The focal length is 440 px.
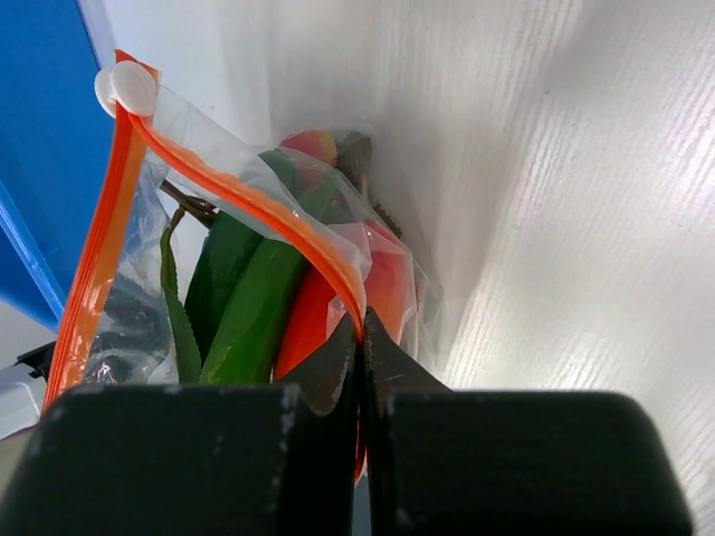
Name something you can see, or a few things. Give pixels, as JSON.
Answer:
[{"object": "zipper strip", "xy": [279, 211]}]

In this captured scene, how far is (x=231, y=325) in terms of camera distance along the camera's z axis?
18.8 cm

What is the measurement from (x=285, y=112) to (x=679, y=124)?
0.723ft

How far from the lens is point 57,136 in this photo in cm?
34.6

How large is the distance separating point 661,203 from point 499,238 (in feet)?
0.274

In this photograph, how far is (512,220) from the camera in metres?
0.244

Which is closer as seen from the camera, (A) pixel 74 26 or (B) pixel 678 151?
(B) pixel 678 151

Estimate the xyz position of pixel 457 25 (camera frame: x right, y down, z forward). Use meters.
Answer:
(0.043, -0.115, 0.199)

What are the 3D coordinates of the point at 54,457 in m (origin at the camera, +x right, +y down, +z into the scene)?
(-0.021, 0.013, 0.028)

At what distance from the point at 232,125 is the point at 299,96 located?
77 mm

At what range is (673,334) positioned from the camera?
231 mm

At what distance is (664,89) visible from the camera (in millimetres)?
171

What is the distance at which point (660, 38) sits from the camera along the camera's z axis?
0.533 feet

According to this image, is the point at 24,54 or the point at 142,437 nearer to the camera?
the point at 142,437

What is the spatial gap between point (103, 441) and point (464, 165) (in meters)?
0.233

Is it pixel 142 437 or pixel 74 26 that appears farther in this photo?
pixel 74 26

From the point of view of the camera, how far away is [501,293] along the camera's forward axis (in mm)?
279

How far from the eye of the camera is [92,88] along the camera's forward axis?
37.1 cm
